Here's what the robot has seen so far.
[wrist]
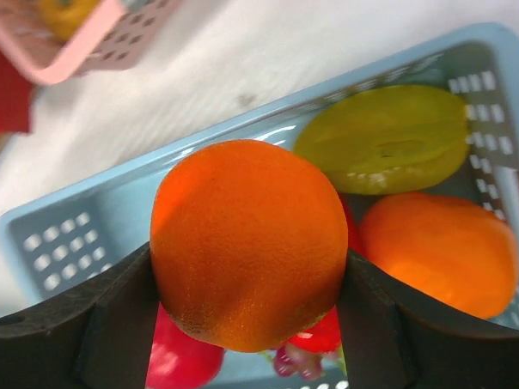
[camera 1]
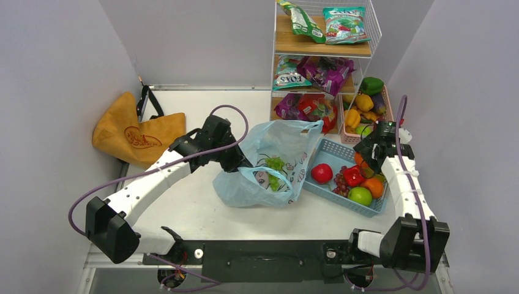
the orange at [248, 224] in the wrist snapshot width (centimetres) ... 6.2
